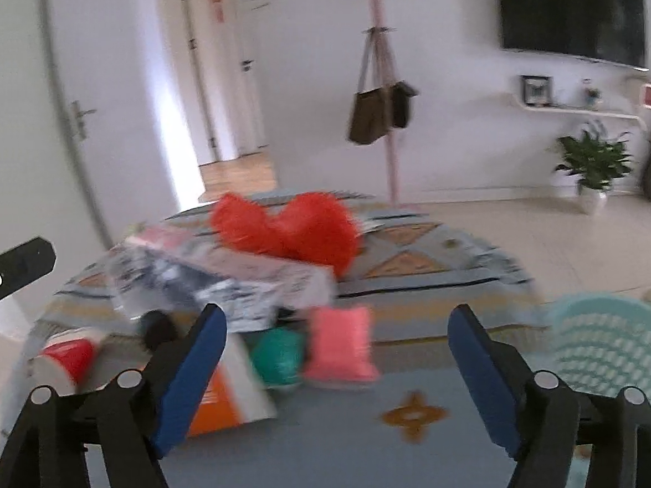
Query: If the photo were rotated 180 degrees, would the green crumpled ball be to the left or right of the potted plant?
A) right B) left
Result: A) right
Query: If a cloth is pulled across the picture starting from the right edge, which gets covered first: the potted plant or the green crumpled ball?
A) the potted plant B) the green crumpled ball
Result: A) the potted plant
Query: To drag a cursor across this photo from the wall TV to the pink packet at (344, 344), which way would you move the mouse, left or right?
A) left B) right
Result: A) left
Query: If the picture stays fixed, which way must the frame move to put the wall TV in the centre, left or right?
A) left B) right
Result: B) right
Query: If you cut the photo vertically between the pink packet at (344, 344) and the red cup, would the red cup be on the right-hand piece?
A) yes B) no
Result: B) no
